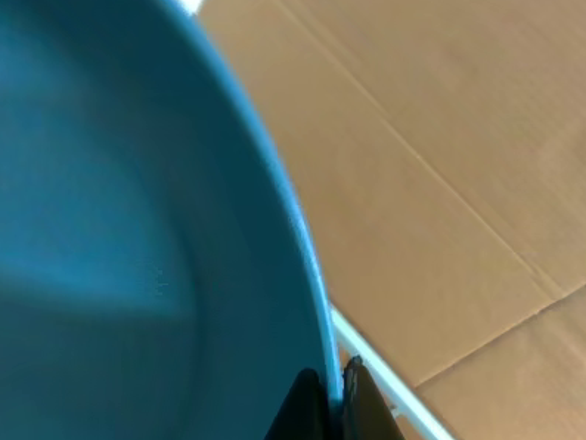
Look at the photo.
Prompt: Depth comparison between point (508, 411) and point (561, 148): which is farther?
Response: Point (508, 411)

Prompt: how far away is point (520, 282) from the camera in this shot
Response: 383 millimetres

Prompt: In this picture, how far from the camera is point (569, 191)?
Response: 342 millimetres

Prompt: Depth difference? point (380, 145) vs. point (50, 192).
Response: 261 millimetres

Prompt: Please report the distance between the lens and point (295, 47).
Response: 420 millimetres

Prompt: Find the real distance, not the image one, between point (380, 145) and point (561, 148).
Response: 140 millimetres

